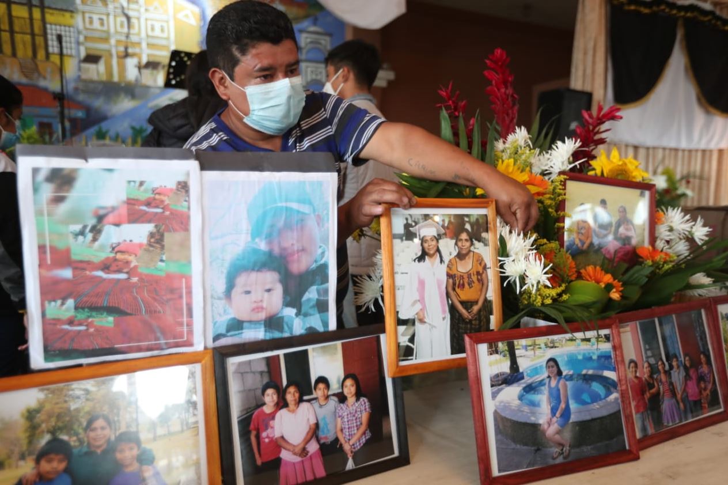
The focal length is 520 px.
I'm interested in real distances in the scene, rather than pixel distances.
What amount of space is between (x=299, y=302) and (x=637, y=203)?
30.8 inches

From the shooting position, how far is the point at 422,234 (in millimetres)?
819

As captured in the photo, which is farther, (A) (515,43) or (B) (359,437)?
(A) (515,43)

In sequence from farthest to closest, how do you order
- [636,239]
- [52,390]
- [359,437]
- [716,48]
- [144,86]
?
1. [716,48]
2. [144,86]
3. [636,239]
4. [359,437]
5. [52,390]

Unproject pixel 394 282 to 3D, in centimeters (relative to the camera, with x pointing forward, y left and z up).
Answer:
(79, -5, -6)

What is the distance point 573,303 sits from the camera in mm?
874

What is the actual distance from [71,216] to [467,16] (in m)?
5.95

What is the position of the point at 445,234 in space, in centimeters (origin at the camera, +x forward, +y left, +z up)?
(84, -13, 1)

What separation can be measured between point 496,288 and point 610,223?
36 cm

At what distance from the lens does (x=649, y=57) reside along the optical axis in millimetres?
5090

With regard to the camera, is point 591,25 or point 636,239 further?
point 591,25

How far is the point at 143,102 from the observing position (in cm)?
338

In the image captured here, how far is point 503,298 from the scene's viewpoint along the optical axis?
0.93 metres

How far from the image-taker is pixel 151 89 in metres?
3.40

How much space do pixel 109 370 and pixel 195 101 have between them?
3.91 feet

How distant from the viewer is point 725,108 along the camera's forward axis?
5730 millimetres

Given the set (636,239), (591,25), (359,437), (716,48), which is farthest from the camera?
(716,48)

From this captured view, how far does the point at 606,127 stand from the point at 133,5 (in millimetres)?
3757

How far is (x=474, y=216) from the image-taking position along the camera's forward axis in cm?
86

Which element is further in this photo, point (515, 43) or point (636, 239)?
point (515, 43)

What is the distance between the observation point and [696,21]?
17.4ft

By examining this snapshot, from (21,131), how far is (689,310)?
10.7 feet

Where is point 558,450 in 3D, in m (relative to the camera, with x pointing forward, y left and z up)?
(0.78, -0.29, -0.31)
